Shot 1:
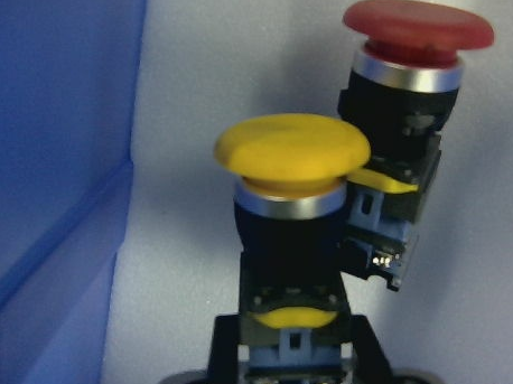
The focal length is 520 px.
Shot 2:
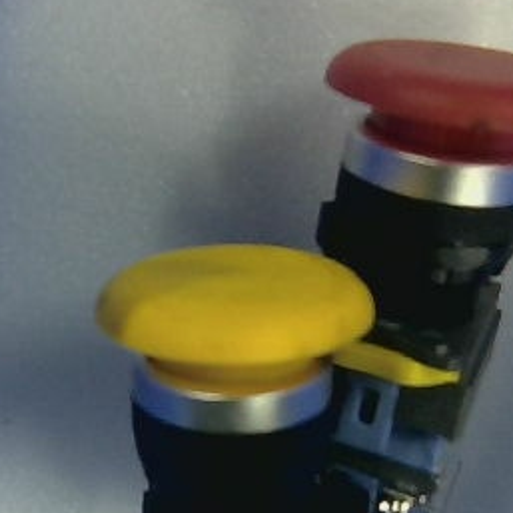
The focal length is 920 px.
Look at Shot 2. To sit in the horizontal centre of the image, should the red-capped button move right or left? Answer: Left
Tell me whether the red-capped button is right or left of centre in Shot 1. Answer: Right
